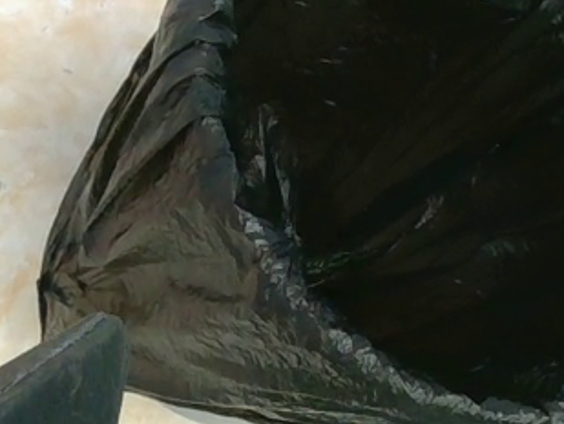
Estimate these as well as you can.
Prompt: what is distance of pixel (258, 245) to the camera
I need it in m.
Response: roughly 0.239 m

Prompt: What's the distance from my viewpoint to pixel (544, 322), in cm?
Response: roughly 34.7 cm

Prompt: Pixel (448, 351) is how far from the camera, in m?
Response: roughly 0.407 m

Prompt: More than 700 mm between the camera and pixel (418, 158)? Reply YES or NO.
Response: NO

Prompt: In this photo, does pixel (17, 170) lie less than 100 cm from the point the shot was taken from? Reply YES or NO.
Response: YES

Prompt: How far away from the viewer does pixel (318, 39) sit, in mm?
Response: roughly 425 mm

